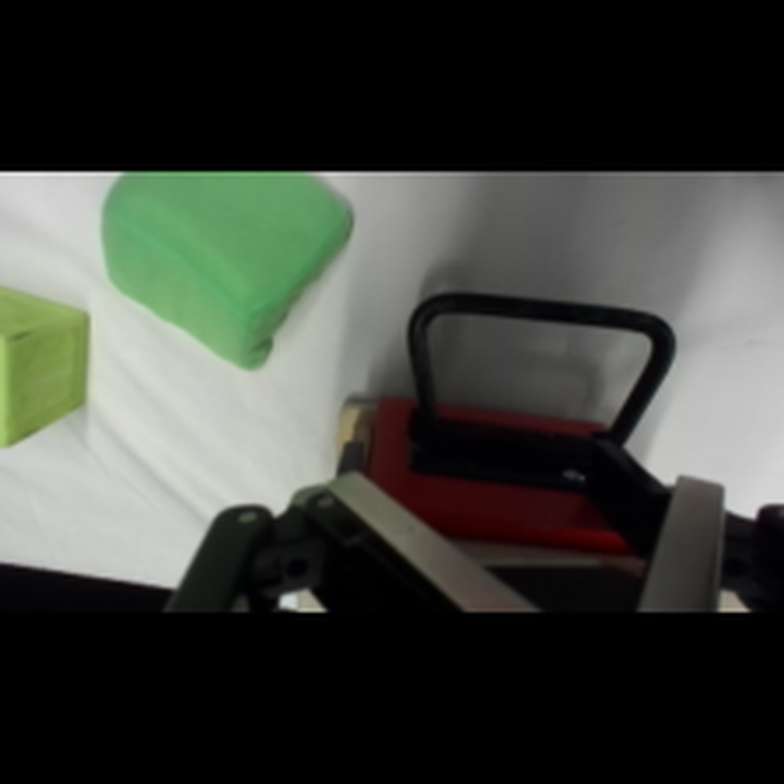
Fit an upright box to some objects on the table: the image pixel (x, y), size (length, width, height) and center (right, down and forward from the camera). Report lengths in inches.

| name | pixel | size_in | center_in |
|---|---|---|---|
| green foam block | [222, 257] | [3.6, 3.4, 1.9] | [-3.0, -2.5, 7.6] |

